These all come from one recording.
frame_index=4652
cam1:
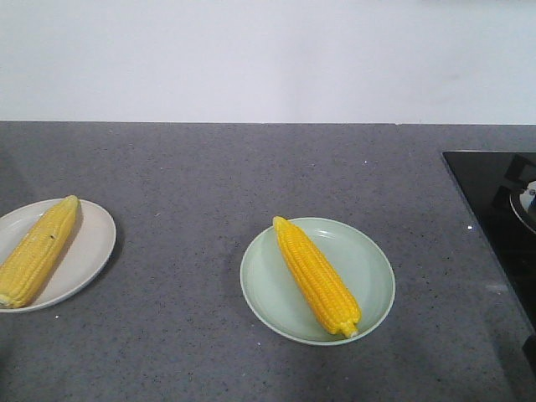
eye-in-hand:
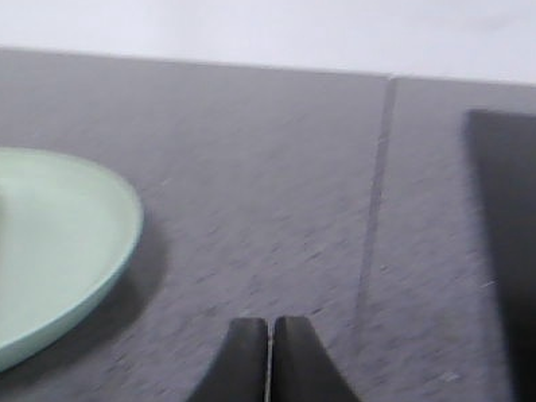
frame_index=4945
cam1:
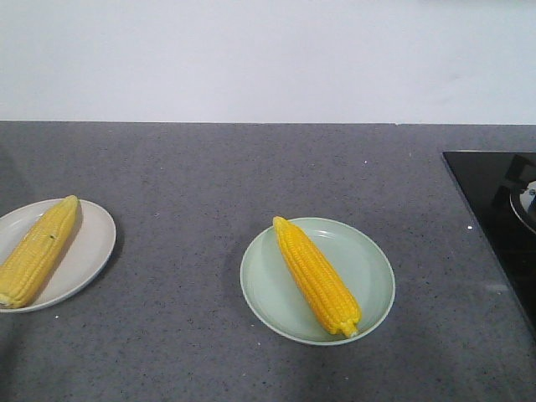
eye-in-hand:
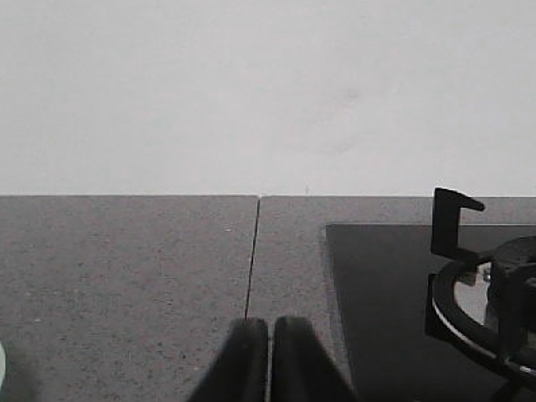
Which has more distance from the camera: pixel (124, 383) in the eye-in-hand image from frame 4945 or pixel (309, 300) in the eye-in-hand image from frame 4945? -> pixel (309, 300) in the eye-in-hand image from frame 4945
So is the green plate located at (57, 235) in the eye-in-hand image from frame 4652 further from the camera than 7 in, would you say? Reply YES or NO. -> YES
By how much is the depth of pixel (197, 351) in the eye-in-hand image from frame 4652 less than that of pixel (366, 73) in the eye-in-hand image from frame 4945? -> 14.7 in
